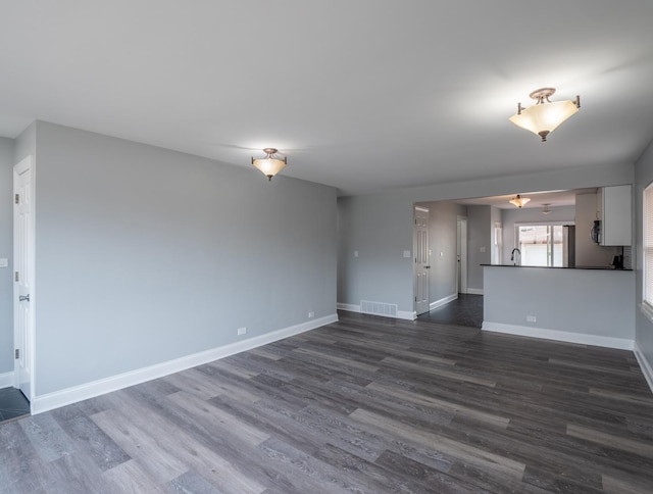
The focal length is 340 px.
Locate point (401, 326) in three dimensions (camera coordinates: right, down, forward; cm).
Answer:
(136, 143, 622)

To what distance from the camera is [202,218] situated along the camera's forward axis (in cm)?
430

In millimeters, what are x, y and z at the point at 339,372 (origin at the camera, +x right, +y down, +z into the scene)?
(149, 1456, 4008)

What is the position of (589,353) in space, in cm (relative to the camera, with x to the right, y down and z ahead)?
(353, 143, 462)

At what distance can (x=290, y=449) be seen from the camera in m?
2.50

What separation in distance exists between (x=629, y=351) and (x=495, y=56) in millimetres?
4843

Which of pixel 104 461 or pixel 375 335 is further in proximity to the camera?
pixel 375 335

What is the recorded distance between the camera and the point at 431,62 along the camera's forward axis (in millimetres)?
2076

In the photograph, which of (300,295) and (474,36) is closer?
(474,36)

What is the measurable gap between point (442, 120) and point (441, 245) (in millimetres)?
5792

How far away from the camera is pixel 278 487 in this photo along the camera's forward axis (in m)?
2.12

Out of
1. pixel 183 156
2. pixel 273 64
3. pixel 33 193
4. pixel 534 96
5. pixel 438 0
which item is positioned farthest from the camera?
pixel 183 156

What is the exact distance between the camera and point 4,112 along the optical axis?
2881 millimetres

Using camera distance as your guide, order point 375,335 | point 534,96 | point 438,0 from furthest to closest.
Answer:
1. point 375,335
2. point 534,96
3. point 438,0

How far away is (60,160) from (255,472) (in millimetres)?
3161

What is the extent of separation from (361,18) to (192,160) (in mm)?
3093

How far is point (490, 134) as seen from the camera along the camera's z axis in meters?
3.37

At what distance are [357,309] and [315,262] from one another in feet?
6.15

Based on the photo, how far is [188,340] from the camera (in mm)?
4172

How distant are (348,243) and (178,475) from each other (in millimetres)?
5702

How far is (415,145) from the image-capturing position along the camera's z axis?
3770mm

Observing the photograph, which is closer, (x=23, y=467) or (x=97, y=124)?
(x=23, y=467)

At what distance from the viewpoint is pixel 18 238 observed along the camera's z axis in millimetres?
3445
